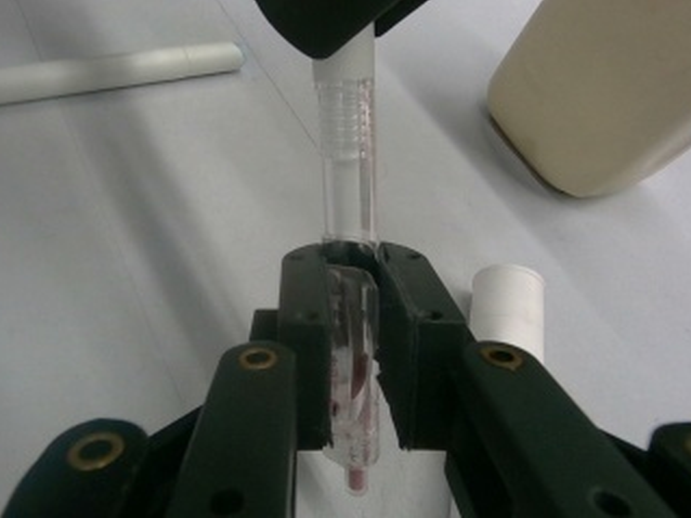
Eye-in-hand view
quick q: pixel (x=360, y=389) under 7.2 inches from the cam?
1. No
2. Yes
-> 2
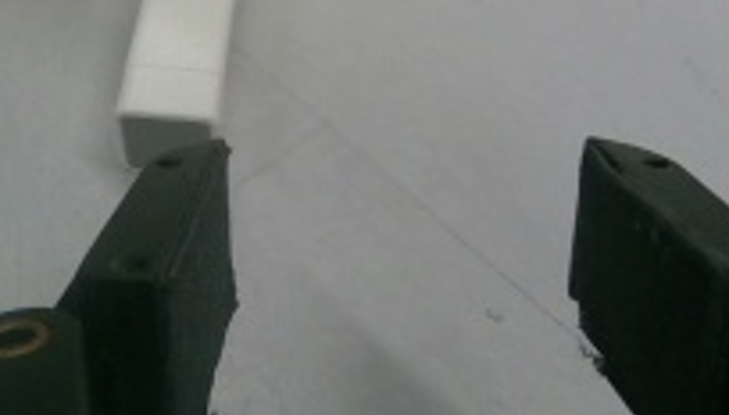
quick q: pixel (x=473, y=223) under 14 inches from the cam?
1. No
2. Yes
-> 2
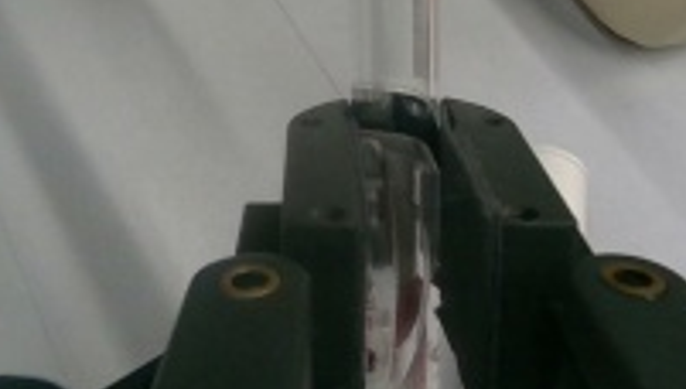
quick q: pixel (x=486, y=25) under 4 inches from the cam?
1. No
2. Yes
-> 1
